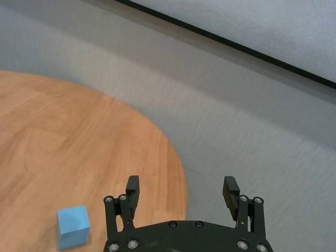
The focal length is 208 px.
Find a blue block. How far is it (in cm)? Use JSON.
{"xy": [73, 225], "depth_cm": 22.1}
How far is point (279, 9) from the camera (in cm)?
39.7
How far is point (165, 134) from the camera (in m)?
0.601
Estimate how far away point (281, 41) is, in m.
0.419
